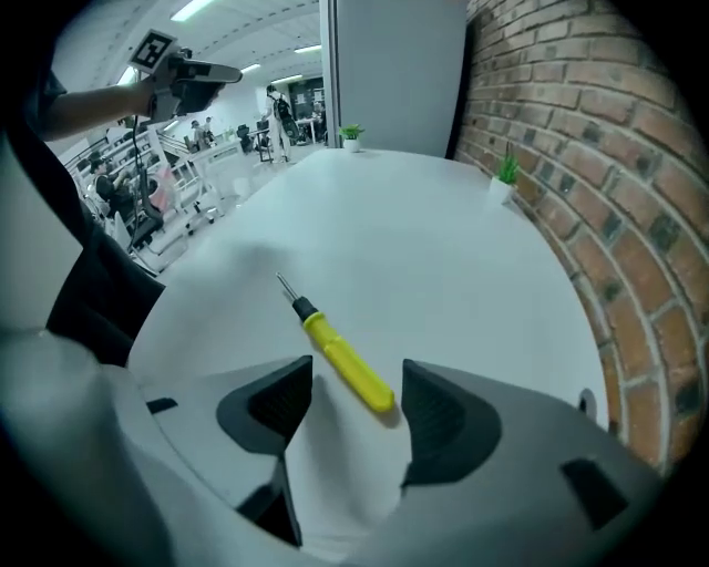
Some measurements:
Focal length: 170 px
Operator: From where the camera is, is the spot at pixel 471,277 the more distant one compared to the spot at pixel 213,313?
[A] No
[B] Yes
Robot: [B] Yes
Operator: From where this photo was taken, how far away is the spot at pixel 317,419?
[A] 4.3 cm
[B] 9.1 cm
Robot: [B] 9.1 cm
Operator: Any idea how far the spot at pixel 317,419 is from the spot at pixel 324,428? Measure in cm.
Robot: 0.7 cm
